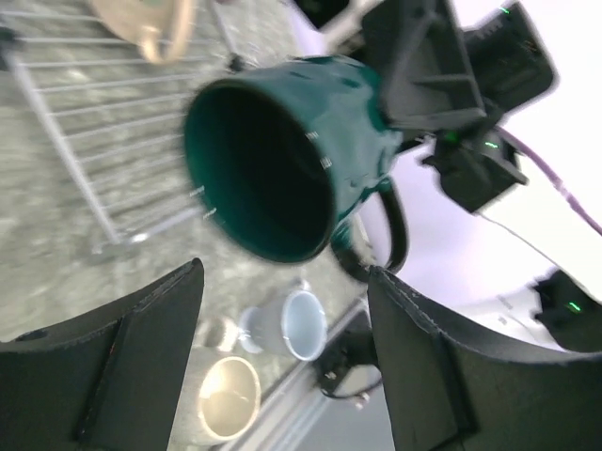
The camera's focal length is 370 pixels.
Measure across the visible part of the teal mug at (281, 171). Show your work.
Real span ≈ 9.6 cm
Edges: (190, 176), (390, 166)
Apparent span = sqrt((390 - 190)^2 + (176 - 166)^2) = 200 px
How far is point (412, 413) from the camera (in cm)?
9.0
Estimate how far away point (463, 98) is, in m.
0.206
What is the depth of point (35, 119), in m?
0.364
